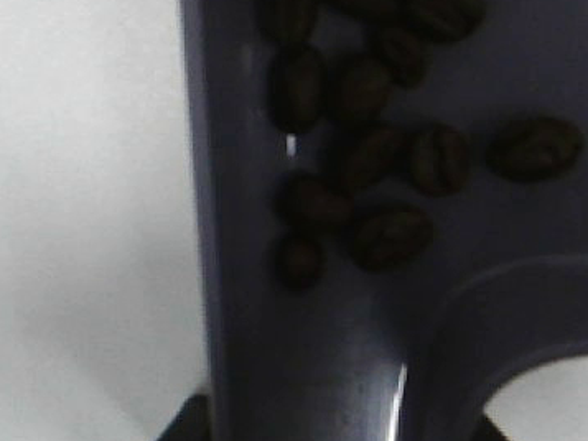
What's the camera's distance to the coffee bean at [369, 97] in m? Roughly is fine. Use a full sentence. The camera depth at the coffee bean at [369, 97] is 0.12 m.
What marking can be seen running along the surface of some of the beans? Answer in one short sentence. Some of the beans have a crease running along them.
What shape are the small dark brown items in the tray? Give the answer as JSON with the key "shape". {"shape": "oval"}
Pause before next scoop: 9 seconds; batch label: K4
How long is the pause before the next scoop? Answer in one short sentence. The pause before the next scoop is 9 seconds.
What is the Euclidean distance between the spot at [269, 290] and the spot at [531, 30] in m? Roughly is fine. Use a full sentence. The direct distance between the spot at [269, 290] and the spot at [531, 30] works out to 0.06 m.
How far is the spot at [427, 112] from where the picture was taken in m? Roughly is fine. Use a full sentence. From the lens, the spot at [427, 112] is about 0.12 m away.
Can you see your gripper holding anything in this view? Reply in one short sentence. No, I can't see my gripper holding anything in this view.
